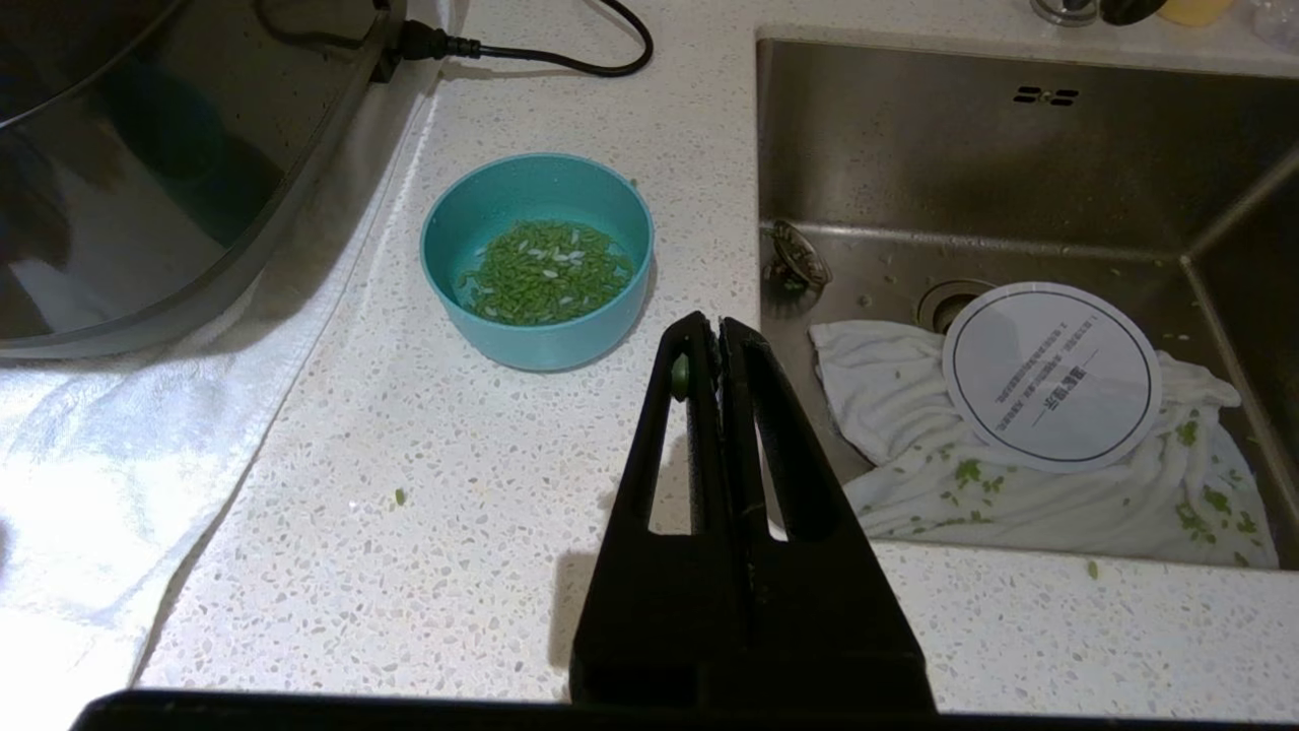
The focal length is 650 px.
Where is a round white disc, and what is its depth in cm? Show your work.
Location: (1051, 376)
Opposite edges: (944, 377), (1160, 377)
Size in pixels = 1160 − 944 = 216 px
Physical size ≈ 18.2 cm
Depth = focal length × physical size ÷ size in pixels = 650 × 18.2 ÷ 216 = 54.8 cm
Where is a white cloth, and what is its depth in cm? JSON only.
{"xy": [1016, 476], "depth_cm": 53.7}
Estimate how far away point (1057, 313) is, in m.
0.584
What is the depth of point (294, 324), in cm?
34.8
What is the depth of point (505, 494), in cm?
30.6
